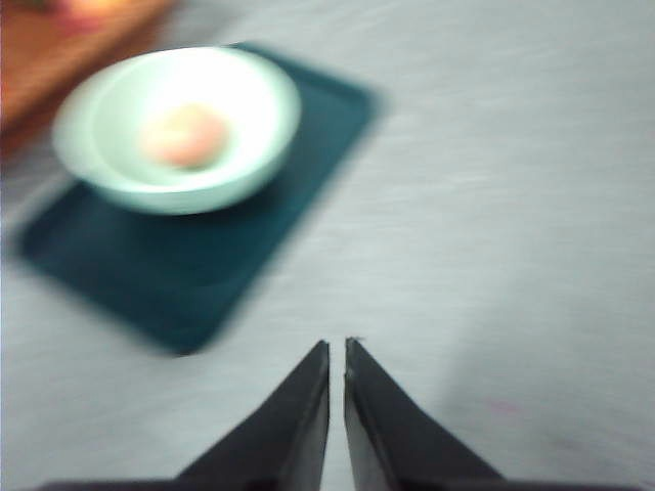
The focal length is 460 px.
| nearer item, the point at (x=442, y=142) vs the point at (x=140, y=451) | the point at (x=140, y=451) |
| viewer distance to the point at (x=114, y=441) | 0.249 m |
| the point at (x=47, y=410) camera distance | 0.255 m |
| closest to lens, the point at (x=621, y=116) or the point at (x=257, y=142) | the point at (x=257, y=142) |
| the point at (x=248, y=237) camera range | 0.320 m |
